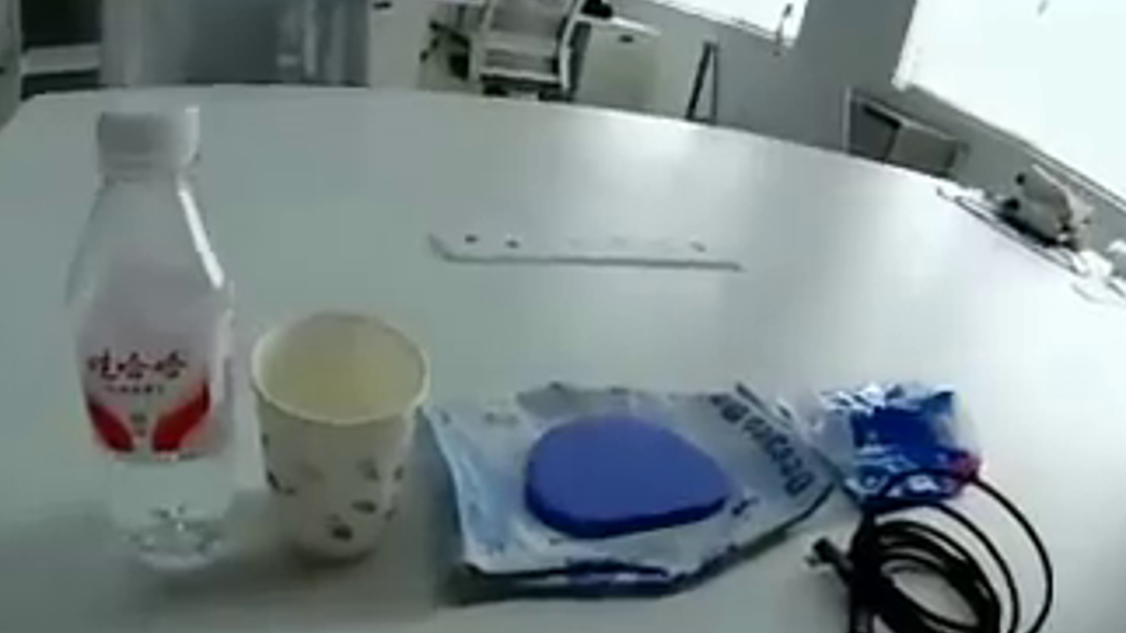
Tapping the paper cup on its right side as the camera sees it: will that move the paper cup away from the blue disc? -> yes
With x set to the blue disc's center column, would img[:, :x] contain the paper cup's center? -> yes
